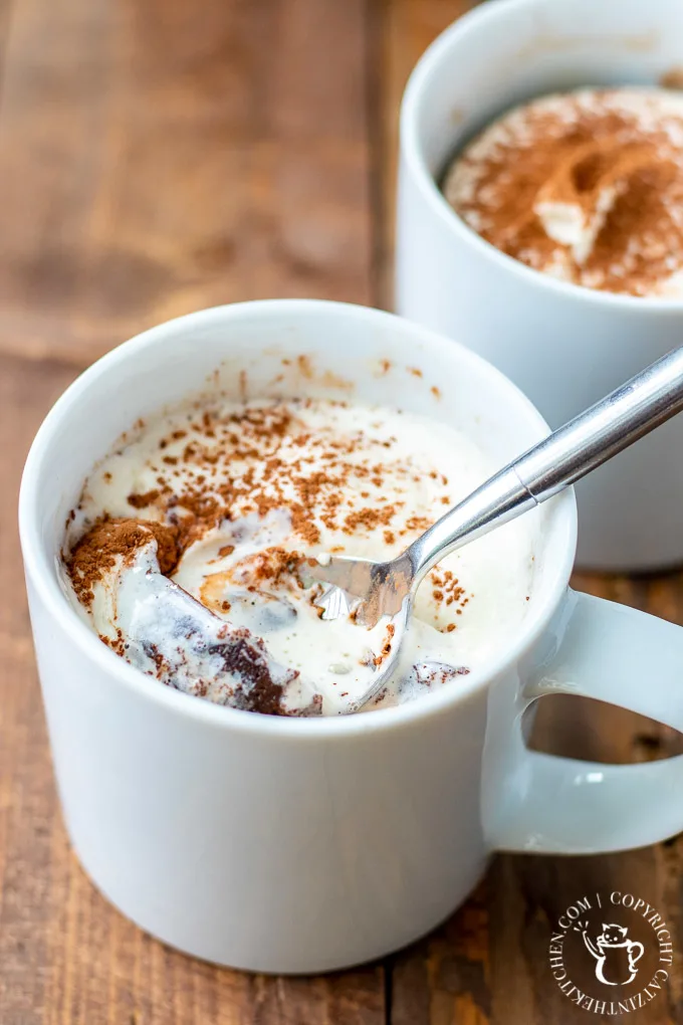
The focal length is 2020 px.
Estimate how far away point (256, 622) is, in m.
0.311
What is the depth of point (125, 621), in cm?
31.0
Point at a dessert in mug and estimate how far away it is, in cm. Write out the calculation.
Location: (256, 540)
Edge pixels: (67, 540), (530, 568)
Apparent size = √((530 − 67)² + (568 − 540)²) = 464 px
Real size ≈ 7.5 cm
Distance from the camera = focal length × real size / apparent size = 2020 × 7.5 / 464 = 32.7 cm
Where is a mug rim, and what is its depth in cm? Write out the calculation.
Location: (227, 713)
Edge pixels: (22, 488), (559, 603)
Apparent size = √((559 − 22)² + (603 − 488)²) = 549 px
Real size ≈ 8.0 cm
Distance from the camera = focal length × real size / apparent size = 2020 × 8.0 / 549 = 29.4 cm
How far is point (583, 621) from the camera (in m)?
0.302
